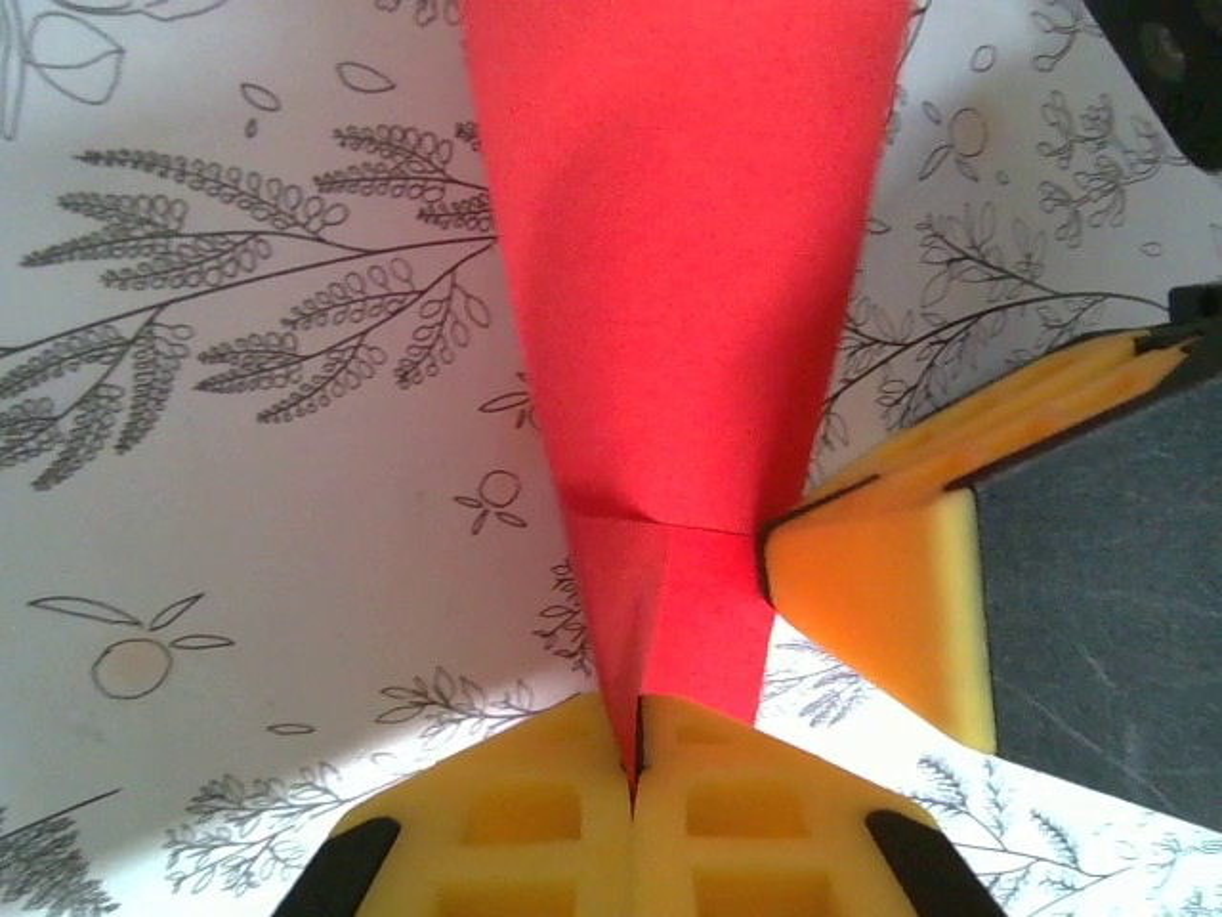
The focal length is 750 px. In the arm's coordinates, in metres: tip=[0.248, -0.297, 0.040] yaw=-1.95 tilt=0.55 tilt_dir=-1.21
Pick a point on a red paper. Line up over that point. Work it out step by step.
Red paper: pixel (680, 148)
Spot straight below the gripper: (562, 664)
Gap right in the picture ≈ 0.017 m
Gap up in the picture ≈ 0.078 m
Picture right, in the arm's axes = (cos(yaw), sin(yaw)) = (cos(-1.95), sin(-1.95)) = (-0.370, -0.929)
Picture up, in the arm's axes = (-sin(yaw), cos(yaw)) = (0.929, -0.370)
Move = gap right * picture right + gap up * picture up = 0.017 * (-0.370, -0.929) + 0.078 * (0.929, -0.370) = (0.066, -0.045) m
New position = tip + move = (0.248, -0.297) + (0.066, -0.045) = (0.314, -0.342) m
Length of the move = sqrt(0.066^2 + (-0.045)^2) = 0.080 m
Already lined up (within 0.02 m)? 0.080 >= 0.02, so no
